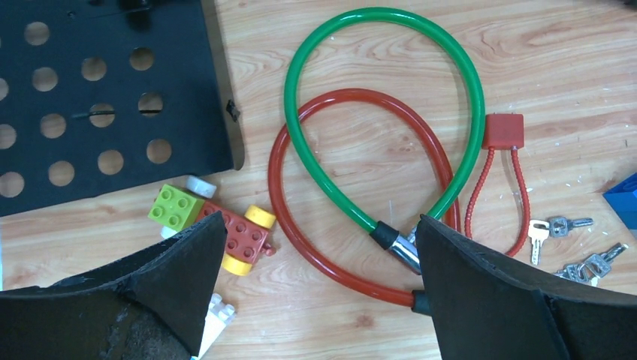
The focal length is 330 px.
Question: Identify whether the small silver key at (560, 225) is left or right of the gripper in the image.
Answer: right

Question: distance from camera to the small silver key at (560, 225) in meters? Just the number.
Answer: 0.297

